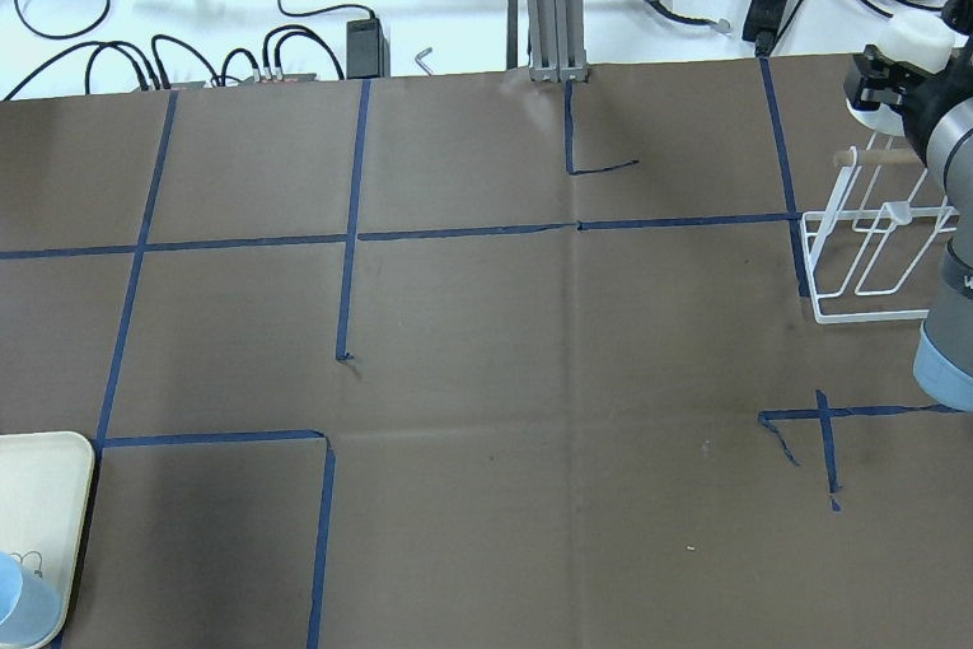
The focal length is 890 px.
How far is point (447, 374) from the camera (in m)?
0.916
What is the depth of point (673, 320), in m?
0.929
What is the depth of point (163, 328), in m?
0.955
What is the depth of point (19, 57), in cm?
125.3
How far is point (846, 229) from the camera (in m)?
0.955
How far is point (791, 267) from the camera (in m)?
0.946
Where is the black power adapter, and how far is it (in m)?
(368, 54), 1.193 m
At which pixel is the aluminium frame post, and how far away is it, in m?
(555, 8), 0.975 m
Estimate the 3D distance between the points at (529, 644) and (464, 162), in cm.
56.3
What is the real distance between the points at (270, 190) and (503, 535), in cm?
51.3
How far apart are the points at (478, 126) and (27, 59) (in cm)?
70.3
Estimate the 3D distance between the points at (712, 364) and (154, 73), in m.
0.837
